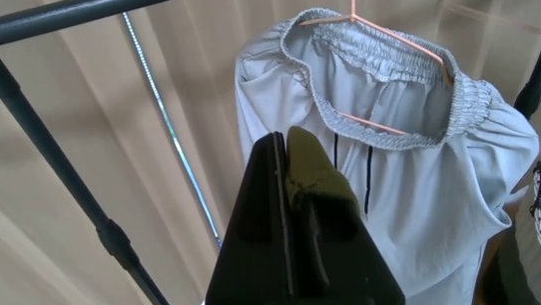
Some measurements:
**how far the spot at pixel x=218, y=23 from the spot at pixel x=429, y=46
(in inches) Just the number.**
15.2

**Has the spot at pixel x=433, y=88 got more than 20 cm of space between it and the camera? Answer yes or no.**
Yes

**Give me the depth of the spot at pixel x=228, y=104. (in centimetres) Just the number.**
72.7

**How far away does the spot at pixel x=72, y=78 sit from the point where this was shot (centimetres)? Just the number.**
58.6

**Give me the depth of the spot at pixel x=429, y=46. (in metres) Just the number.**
0.358

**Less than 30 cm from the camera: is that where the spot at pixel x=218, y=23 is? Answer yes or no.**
No

